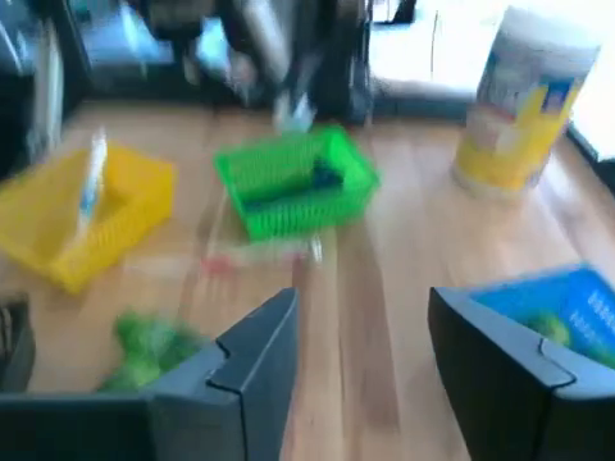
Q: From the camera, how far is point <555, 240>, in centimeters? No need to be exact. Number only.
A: 45
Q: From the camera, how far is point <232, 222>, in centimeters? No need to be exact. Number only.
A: 45
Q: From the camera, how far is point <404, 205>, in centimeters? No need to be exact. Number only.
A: 48
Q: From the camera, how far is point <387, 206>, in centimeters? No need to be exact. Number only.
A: 48
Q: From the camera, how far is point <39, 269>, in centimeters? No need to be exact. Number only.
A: 34
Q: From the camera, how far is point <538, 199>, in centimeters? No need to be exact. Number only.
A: 50
